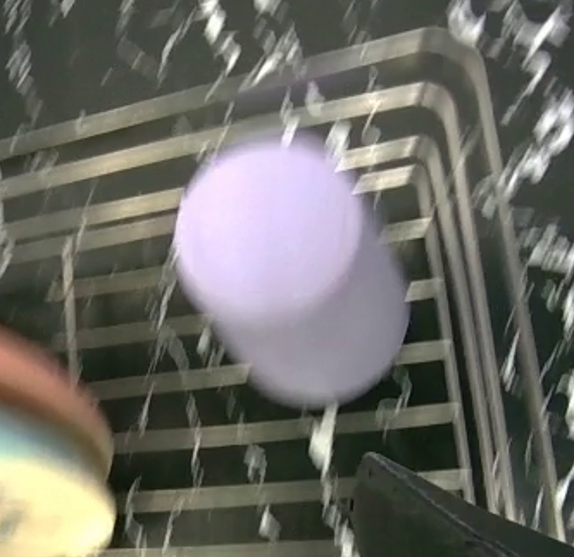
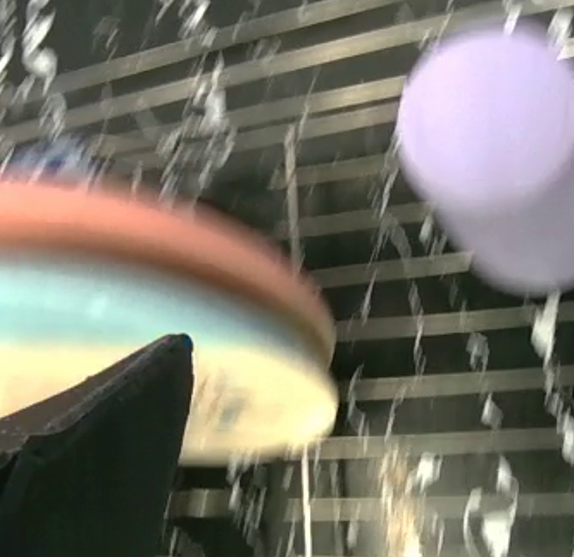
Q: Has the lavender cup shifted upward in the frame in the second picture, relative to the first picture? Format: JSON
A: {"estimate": "yes"}
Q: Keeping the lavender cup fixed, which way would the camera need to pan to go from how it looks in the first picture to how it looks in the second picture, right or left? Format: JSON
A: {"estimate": "left"}
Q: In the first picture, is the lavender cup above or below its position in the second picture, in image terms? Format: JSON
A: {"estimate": "below"}
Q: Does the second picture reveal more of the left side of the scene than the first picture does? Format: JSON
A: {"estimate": "yes"}
